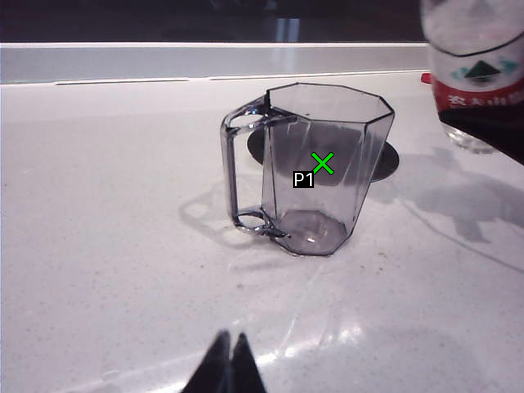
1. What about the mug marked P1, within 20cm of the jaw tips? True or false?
true
